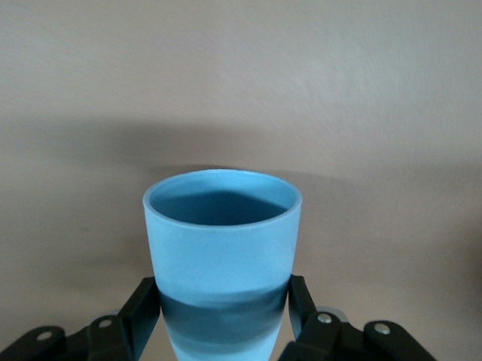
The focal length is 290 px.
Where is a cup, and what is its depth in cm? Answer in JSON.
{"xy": [218, 291], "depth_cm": 12.3}
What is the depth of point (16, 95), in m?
0.203
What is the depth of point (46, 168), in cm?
21.5
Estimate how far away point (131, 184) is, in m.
0.218
